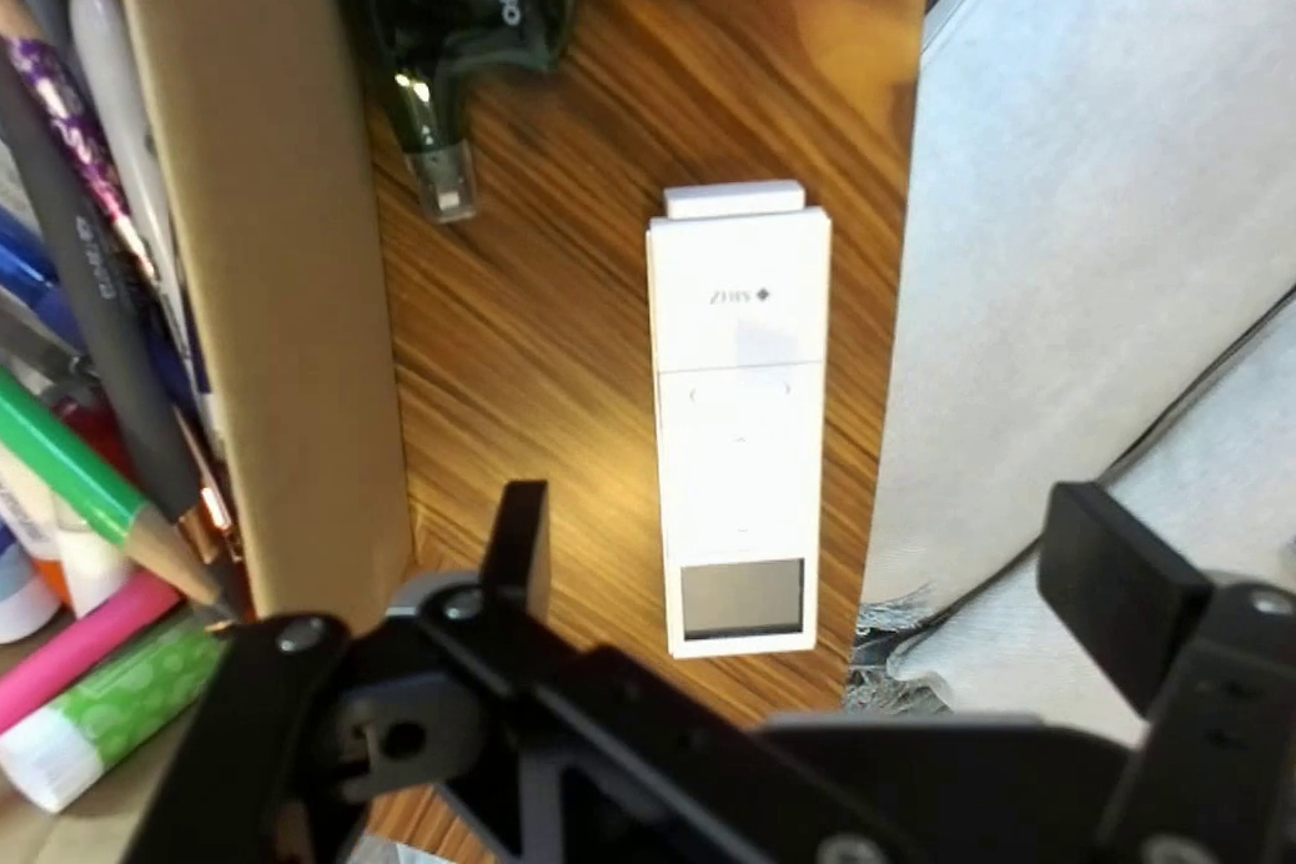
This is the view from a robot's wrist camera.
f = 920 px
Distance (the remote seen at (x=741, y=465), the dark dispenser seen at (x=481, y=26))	121 mm
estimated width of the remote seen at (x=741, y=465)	43 mm
